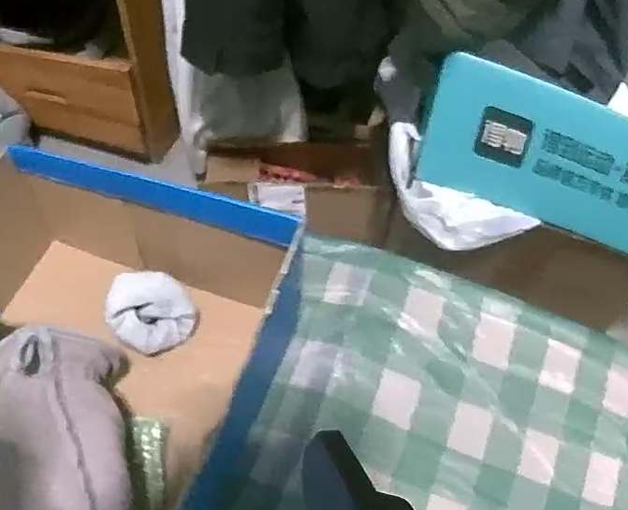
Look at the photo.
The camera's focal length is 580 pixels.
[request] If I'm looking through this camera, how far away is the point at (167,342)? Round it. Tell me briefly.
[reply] Depth: 39 cm.
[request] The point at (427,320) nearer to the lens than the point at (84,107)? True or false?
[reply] true
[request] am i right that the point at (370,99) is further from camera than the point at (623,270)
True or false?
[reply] true
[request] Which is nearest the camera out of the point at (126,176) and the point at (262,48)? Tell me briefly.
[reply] Going with the point at (126,176).
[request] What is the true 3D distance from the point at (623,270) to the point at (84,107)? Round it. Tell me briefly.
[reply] Roughly 85 cm in a straight line.
